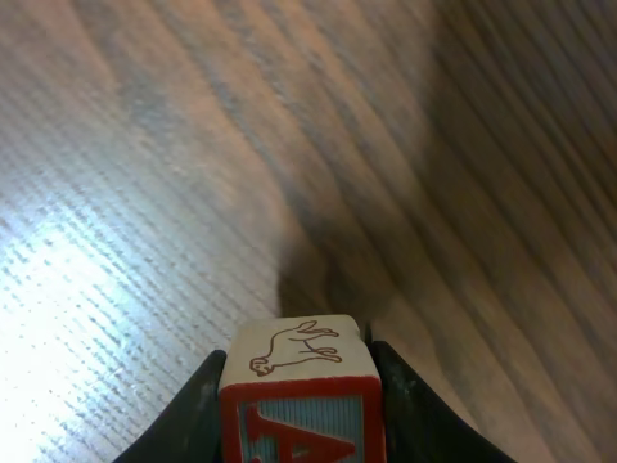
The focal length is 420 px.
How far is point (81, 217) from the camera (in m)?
0.118
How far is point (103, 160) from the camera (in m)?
0.116
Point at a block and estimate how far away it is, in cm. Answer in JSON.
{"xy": [300, 383], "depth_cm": 7.2}
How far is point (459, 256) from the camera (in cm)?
13.2
